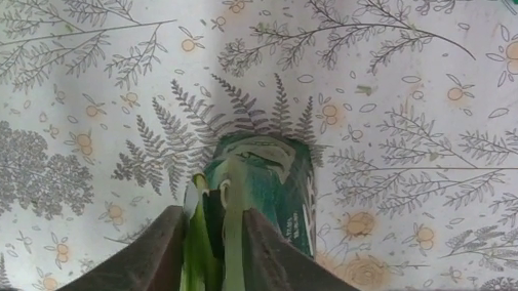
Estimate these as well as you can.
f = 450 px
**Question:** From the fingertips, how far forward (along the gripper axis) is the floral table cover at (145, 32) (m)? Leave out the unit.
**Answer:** 0.185

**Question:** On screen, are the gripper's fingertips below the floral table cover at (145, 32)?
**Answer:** yes

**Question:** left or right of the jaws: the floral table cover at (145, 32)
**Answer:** left

